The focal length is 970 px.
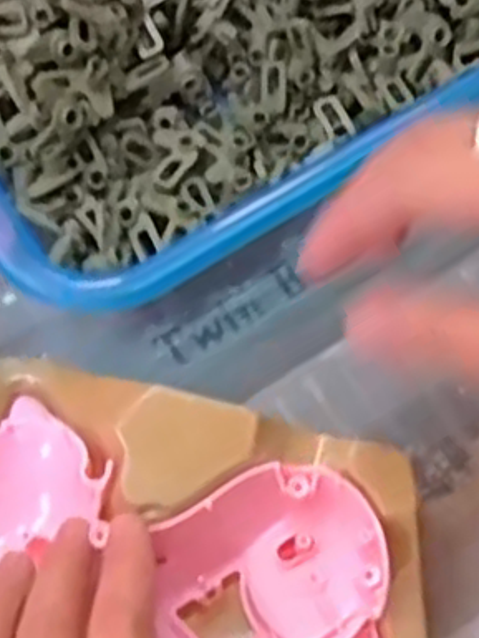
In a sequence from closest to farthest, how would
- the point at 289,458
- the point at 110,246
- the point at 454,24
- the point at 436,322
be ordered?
the point at 436,322, the point at 289,458, the point at 110,246, the point at 454,24

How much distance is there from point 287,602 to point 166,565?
0.137 ft

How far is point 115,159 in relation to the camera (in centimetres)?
38.6

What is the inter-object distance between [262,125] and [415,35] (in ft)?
0.23

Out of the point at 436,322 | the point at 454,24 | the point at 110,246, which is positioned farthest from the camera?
the point at 454,24

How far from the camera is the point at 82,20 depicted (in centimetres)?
37.5

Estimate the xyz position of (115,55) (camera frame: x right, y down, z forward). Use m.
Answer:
(-0.049, -0.103, 0.386)

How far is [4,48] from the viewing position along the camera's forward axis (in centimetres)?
37.2

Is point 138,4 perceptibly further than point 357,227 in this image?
Yes

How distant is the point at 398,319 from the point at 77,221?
0.484ft

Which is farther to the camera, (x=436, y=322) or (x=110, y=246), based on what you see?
(x=110, y=246)

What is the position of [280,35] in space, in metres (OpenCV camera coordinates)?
(0.017, -0.115, 0.402)

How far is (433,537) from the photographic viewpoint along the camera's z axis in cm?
35.5

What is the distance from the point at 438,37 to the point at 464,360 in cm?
18.6

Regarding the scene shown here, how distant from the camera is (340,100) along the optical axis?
0.39m

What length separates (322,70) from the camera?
40.5 centimetres

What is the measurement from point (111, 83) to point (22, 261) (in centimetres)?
9.3

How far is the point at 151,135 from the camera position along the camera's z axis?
393 mm

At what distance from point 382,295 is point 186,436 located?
0.09m

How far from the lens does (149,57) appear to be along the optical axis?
0.39 metres

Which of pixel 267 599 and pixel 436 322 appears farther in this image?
pixel 267 599

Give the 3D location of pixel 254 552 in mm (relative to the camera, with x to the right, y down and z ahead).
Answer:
(5, 79, 323)

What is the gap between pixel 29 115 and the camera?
36.3 cm
